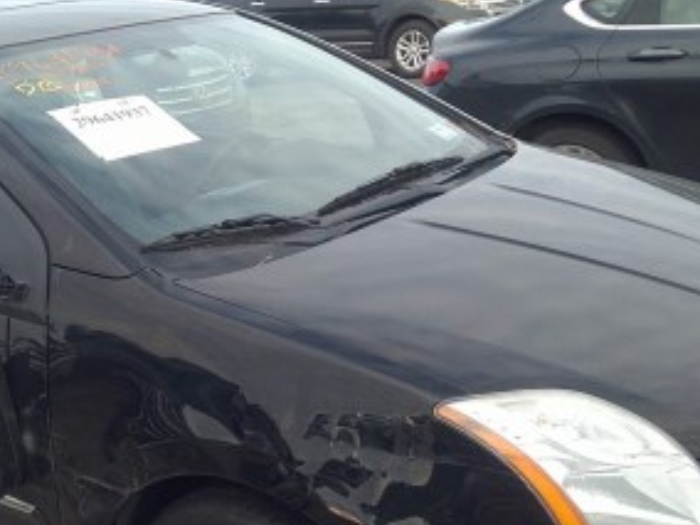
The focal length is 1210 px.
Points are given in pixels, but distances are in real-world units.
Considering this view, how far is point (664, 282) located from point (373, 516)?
909 millimetres

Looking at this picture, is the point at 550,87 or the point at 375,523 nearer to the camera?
the point at 375,523

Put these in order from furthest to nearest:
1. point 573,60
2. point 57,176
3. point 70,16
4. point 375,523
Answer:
point 573,60
point 70,16
point 57,176
point 375,523

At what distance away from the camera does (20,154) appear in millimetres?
2771

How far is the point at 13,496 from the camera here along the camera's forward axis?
9.18 ft

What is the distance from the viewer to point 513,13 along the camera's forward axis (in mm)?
6472

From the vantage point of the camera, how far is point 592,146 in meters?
6.13

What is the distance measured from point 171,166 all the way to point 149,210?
0.21 meters

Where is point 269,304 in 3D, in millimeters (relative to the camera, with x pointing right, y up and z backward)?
(-165, -86, -2481)

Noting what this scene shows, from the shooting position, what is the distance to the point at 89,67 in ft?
10.5

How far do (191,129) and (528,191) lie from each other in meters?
0.90

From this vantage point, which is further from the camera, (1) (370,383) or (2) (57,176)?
(2) (57,176)

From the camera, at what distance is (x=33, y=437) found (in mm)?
2688

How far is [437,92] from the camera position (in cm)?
653

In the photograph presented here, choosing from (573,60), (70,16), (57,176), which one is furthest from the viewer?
(573,60)

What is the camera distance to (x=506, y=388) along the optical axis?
2272 mm

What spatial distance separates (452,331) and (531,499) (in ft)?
1.32

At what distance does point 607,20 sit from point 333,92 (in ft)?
9.25

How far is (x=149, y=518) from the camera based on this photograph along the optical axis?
103 inches

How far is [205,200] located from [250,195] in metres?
0.13

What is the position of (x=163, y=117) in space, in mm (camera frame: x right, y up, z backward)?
(-480, 373, -3130)

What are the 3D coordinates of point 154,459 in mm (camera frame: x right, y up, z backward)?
(-407, -410, -2475)

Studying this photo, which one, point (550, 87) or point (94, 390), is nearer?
point (94, 390)
